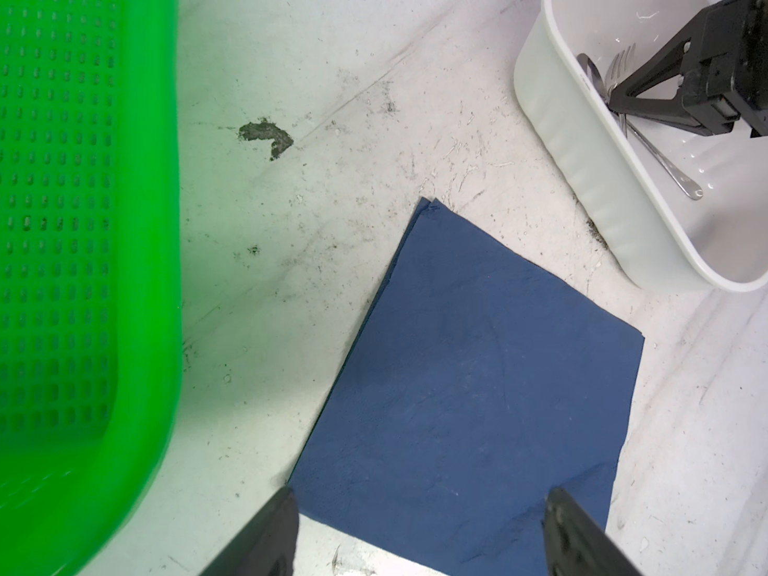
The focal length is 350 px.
(1) If the white tray located at [682, 244] were nudged toward the picture's centre line, which way would it travel, left or right?
Solution: left
(2) If the arm reached for the image centre instead of the white tray located at [682, 244], which way would it be off from the white tray located at [682, 244], right or left?
Solution: left
